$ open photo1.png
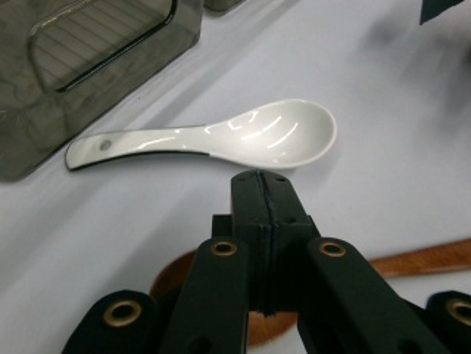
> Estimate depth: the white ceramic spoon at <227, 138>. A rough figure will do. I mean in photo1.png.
It's 165 millimetres away.
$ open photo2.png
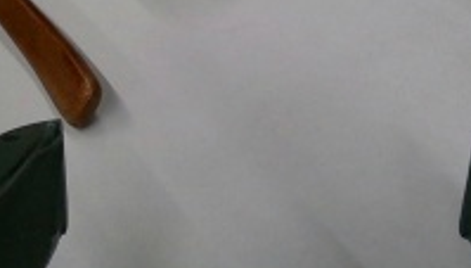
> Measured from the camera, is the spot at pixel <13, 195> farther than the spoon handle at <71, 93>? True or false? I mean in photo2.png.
false
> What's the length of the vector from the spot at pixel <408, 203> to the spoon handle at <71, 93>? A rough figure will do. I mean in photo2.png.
About 98 millimetres, straight-line.
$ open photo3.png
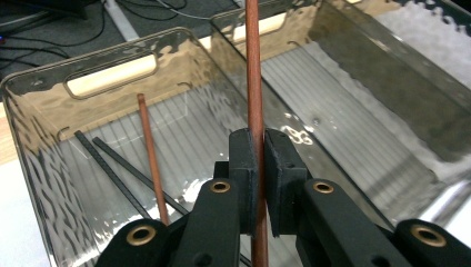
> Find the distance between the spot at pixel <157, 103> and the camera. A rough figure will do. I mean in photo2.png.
It's 155 millimetres away.
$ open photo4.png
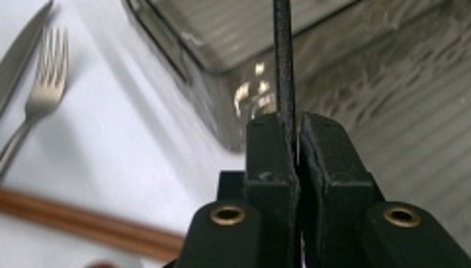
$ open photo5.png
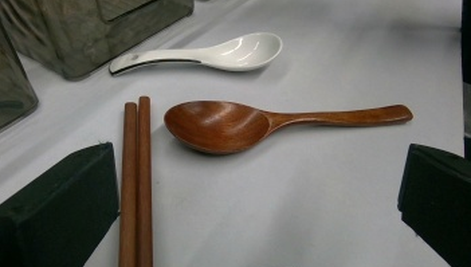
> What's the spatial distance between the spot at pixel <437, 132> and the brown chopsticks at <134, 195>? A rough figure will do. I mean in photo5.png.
Straight line: 225 millimetres.
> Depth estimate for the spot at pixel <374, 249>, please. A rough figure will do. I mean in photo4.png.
Close to 65 millimetres.
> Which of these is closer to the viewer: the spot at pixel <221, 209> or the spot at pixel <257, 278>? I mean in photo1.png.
the spot at pixel <257, 278>
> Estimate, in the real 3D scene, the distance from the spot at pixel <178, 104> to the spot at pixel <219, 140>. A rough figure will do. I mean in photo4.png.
It comes to 47 millimetres.
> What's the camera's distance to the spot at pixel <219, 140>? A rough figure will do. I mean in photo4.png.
Approximately 248 millimetres.
